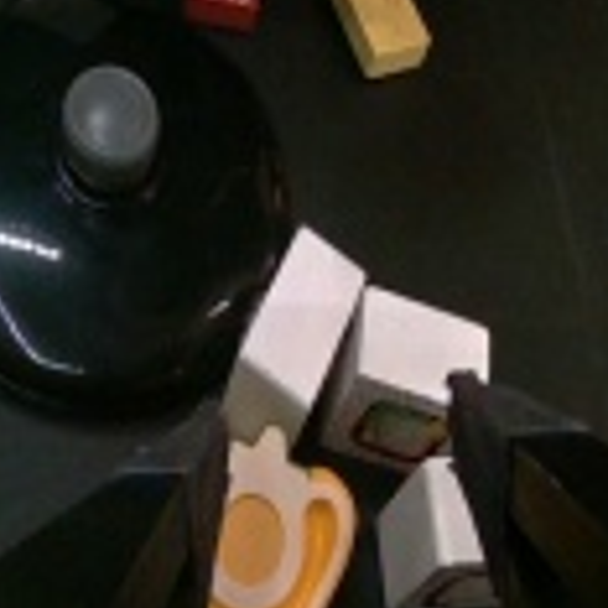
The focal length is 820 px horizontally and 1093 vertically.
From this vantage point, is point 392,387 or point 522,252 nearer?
point 392,387

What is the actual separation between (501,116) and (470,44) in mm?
27

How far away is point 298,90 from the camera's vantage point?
0.952 feet

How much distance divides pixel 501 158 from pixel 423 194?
0.038 meters

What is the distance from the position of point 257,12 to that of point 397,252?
8.3 cm

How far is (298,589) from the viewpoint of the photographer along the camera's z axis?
205mm

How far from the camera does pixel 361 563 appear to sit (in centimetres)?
23.3

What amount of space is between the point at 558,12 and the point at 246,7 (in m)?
0.142

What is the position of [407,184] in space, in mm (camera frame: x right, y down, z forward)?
(37, -32, 288)

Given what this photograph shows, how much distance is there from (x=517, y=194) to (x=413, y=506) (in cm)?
11.8

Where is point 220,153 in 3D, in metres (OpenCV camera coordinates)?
(-0.024, -0.033, 0.239)

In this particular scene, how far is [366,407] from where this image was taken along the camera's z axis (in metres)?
0.219

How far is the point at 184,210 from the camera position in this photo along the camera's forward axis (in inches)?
8.97

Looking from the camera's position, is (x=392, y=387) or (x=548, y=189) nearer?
(x=392, y=387)

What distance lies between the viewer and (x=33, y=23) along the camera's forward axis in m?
0.241

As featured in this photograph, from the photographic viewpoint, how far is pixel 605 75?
1.100ft

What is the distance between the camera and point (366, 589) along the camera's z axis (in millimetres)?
232

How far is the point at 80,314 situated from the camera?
21.5 cm

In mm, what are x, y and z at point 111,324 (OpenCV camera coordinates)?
(-50, 4, 216)

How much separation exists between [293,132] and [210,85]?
43 mm
